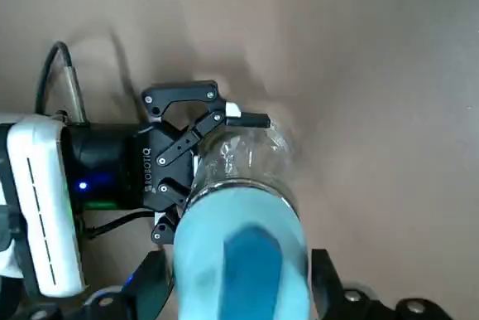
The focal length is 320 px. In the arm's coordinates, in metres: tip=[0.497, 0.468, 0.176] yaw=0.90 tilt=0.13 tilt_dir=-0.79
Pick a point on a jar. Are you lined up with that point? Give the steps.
Jar: pixel (245, 157)
Spot straight below the gripper: (240, 258)
Error right in the image ≈ -0.001 m
Error up in the image ≈ 0.036 m
Image right, in the arm's axes = (cos(yaw), sin(yaw)) = (cos(0.90), sin(0.90)) = (0.622, 0.783)
Image up, in the arm's axes = (-sin(yaw), cos(yaw)) = (-0.783, 0.622)
Move = error right × image right + error up × image up = -0.001 × (0.622, 0.783) + 0.036 × (-0.783, 0.622) = (-0.029, 0.022) m
Goal = tip + move = (0.497, 0.468) + (-0.029, 0.022) = (0.468, 0.490) m
Distance to move = √((-0.029)² + 0.022²) = 0.036 m
Lined up (within 0.02 m)? 0.036 ≥ 0.02, so no
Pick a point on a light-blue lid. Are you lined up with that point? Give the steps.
Light-blue lid: pixel (240, 269)
Spot straight below the gripper: (240, 258)
Error right in the image ≈ 0.003 m
Error up in the image ≈ 0.022 m (as if seen from straight overhead; perspective puts the point's pixel below the landing spot)
Image right, in the arm's axes = (cos(yaw), sin(yaw)) = (cos(0.90), sin(0.90)) = (0.622, 0.783)
Image up, in the arm's axes = (-sin(yaw), cos(yaw)) = (-0.783, 0.622)
Move = error right × image right + error up × image up = 0.003 × (0.622, 0.783) + 0.022 × (-0.783, 0.622) = (-0.015, 0.016) m
Goal = tip + move = (0.497, 0.468) + (-0.015, 0.016) = (0.482, 0.484) m
Distance to move = √((-0.015)² + 0.016²) = 0.022 m
Lined up (within 0.02 m)? 0.022 ≥ 0.02, so no
